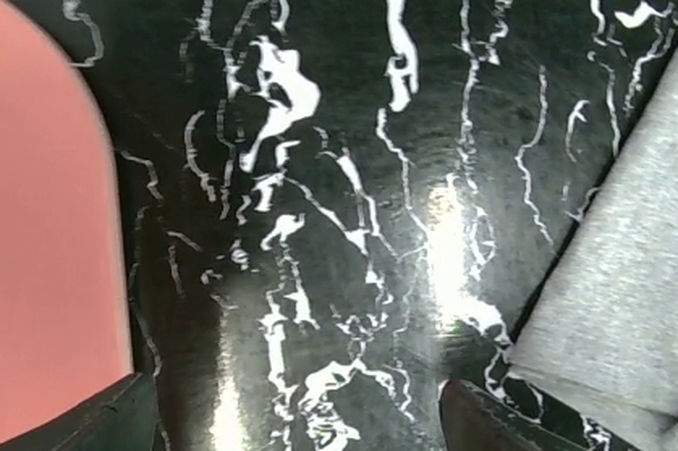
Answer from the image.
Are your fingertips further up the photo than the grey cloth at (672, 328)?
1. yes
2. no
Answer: 2.
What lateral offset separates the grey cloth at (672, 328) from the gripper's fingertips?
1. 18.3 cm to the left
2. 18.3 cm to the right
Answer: 2.
